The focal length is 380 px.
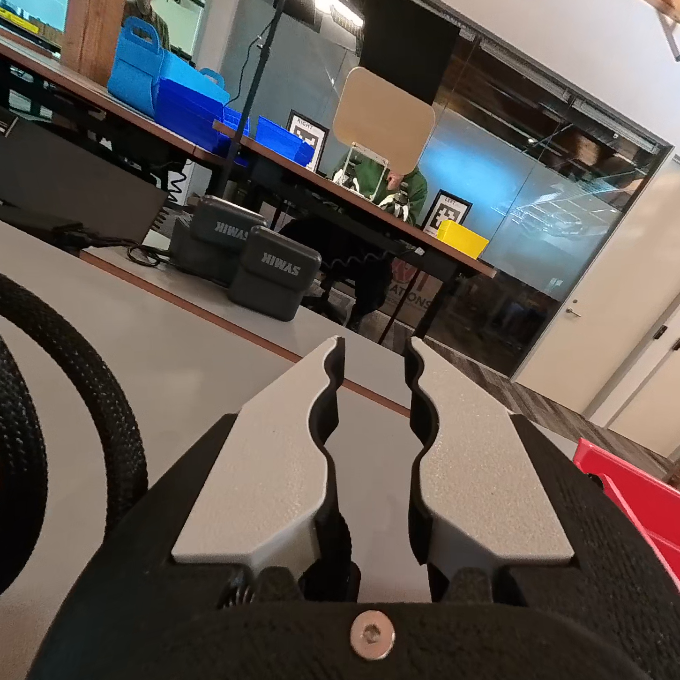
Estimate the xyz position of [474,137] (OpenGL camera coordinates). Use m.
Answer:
(1.197, 1.749, -3.393)

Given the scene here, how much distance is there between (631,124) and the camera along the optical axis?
311.6 centimetres

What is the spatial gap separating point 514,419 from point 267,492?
0.060 m

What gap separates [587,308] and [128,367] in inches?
166.74

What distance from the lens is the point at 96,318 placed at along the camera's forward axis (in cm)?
28.9

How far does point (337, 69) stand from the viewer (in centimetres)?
343.3

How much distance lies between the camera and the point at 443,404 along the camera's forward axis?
3.74 inches

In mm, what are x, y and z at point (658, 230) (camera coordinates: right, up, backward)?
(2928, 985, -3303)

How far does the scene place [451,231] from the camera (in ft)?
5.828

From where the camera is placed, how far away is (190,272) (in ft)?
1.460

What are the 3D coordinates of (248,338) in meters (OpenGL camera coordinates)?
(-0.085, -0.001, -0.368)

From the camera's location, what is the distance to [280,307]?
432 mm

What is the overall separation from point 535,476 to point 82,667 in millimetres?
79

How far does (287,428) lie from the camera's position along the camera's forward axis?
0.297 feet

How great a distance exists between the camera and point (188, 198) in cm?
371.7

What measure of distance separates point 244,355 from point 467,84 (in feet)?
12.662

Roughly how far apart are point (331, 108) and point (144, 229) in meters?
3.589

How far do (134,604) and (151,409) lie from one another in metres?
0.187
